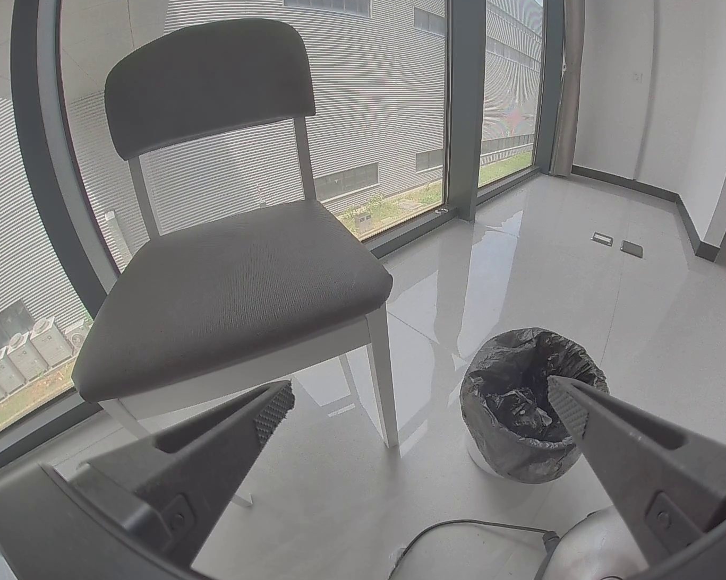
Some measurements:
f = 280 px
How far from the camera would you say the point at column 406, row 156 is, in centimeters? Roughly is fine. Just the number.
112
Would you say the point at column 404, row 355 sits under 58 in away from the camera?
yes
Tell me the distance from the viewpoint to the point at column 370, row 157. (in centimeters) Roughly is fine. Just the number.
101
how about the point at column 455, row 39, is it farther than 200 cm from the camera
no
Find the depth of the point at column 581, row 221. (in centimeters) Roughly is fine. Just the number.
126
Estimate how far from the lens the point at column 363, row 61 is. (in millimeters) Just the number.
786
